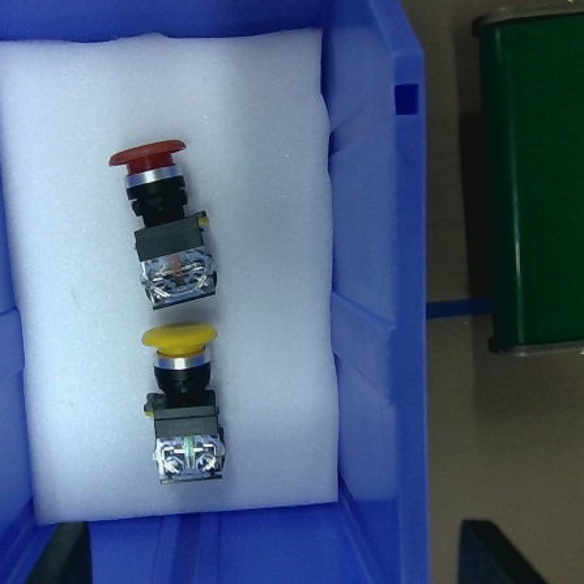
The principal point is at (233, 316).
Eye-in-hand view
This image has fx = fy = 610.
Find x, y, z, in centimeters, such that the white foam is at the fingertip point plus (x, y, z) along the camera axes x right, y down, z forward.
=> (-0.9, -17.0, 15.4)
